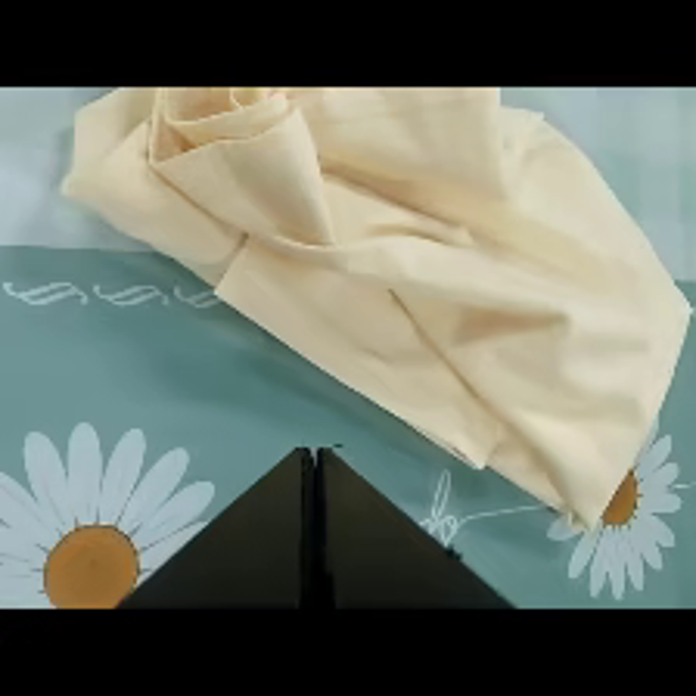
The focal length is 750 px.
Quick one: the spot at pixel (654, 125) nearer the lens than the spot at pixel (166, 110)? (yes/no) No
camera to the spot at pixel (368, 442) distance pls Approximately 15.0 inches
Estimate the distance between the camera and the spot at pixel (203, 483). Approximately 13.2 inches
How far is the spot at pixel (29, 337) to the spot at pixel (203, 483)? Approximately 3.8 inches
Find the distance between the spot at pixel (29, 337) and the camera. Approximately 11.9 inches
What is the distance between the spot at pixel (166, 110) and the spot at pixel (194, 290), measured point to point? Approximately 3.2 inches
